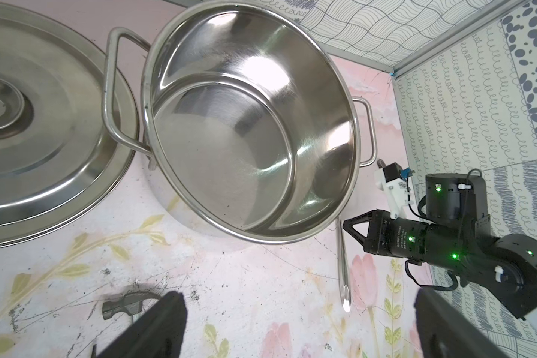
By how much, and which way, is the round steel lid near (36,161) off to the side of the gripper, in centimetres?
left by 29.3
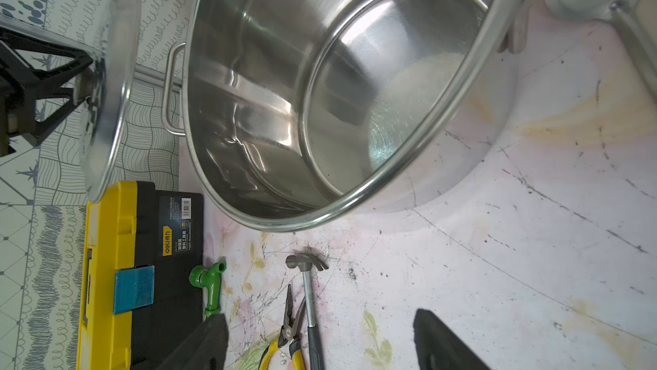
By how much, and which way, is the steel pot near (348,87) off to the side of the gripper, in centimetres?
right by 3.8
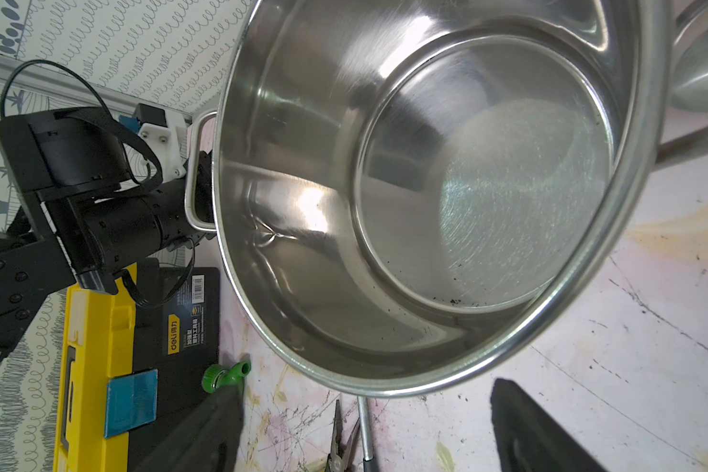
By how much, and which way, is the steel pot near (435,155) off to the side of the gripper, in centimetres?
right by 7.0
